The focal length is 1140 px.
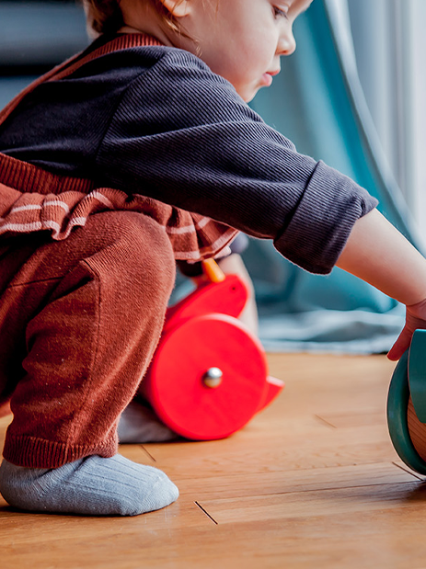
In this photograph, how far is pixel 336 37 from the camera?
1373 mm

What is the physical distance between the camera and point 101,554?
0.62 m

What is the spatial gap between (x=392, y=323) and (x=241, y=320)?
1.09 ft

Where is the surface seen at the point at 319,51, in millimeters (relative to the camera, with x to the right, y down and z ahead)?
(131, -287, 1396)

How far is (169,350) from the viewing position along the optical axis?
89 cm

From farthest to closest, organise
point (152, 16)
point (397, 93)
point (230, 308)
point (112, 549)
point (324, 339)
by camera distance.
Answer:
1. point (397, 93)
2. point (324, 339)
3. point (230, 308)
4. point (152, 16)
5. point (112, 549)

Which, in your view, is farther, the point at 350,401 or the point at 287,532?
the point at 350,401

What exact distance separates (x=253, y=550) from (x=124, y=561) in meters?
0.07

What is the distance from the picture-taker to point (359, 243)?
2.24ft

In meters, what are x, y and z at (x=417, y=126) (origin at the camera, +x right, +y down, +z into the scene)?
(0.29, -0.22, 1.59)

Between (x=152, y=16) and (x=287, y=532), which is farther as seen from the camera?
(x=152, y=16)

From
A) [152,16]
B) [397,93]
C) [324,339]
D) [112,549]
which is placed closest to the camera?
[112,549]

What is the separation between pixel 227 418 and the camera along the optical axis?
0.91 m

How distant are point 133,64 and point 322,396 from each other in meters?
0.43

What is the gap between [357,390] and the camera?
41.9 inches

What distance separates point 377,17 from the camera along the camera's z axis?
1.57 m

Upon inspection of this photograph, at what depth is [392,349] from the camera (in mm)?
738

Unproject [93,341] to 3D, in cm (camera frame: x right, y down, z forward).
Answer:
(-7, 4, 71)

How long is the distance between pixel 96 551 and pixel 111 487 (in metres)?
0.07

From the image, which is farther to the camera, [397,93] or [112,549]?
[397,93]

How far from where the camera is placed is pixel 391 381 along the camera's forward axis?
733mm

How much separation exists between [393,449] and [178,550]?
0.86ft

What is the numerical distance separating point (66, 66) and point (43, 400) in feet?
0.75
